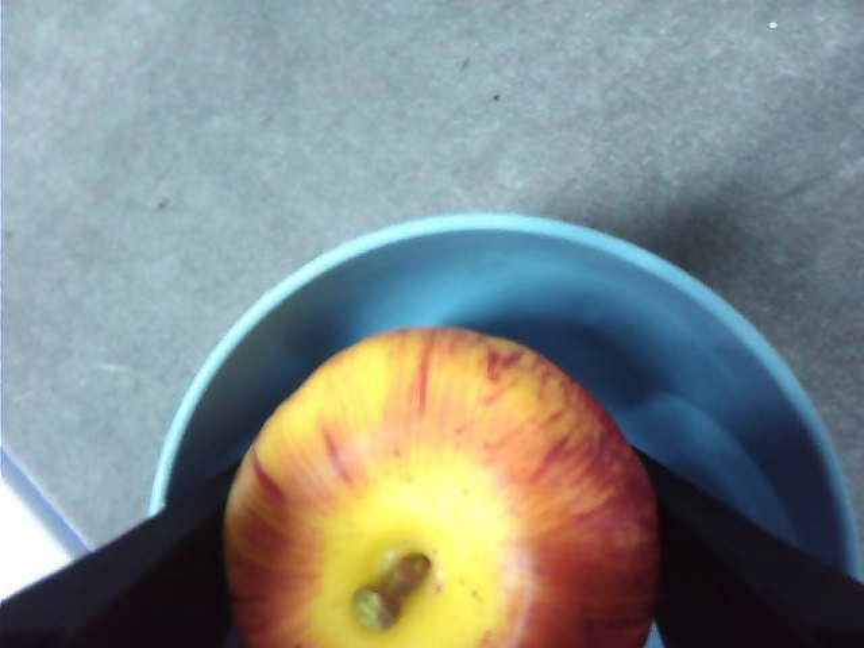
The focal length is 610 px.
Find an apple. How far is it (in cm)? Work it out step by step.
Location: (442, 493)
Endpoints: (232, 487), (651, 487)
Size in the image = 651 - 232 = 419 px
Actual size ≈ 6.4 cm
Depth = focal length * actual size / size in the image = 610 * 6.4 / 419 = 9.3 cm
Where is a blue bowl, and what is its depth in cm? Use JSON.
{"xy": [694, 385], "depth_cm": 11.6}
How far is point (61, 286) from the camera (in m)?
0.180
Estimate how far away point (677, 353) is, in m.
0.114
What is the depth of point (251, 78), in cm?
17.3
